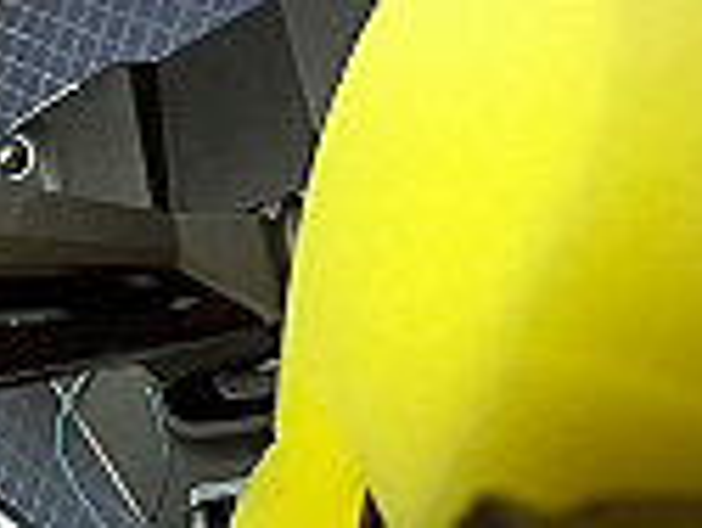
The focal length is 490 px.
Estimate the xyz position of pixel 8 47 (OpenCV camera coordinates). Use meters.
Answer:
(-0.679, -0.429, 0.947)

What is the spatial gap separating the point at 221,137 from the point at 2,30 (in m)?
0.779

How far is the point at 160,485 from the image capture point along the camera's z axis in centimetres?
46.6

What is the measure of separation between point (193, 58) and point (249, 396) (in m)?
0.376

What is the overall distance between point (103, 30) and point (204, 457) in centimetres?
80.0

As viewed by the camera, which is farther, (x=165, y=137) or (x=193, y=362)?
(x=165, y=137)

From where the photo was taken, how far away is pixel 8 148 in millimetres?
558

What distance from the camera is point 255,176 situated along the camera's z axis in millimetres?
491

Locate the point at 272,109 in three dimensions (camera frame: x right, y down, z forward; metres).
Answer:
(-0.080, -0.156, 0.496)

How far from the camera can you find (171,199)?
0.522 meters

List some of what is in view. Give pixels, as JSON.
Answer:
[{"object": "sponge", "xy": [553, 255]}]

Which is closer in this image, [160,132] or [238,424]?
[238,424]

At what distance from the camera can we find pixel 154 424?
0.471 metres

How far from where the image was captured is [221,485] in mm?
440

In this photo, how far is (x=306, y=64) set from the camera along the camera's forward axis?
0.448 meters

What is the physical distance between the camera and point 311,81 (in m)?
0.446

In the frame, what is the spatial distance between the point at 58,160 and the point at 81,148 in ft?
0.116
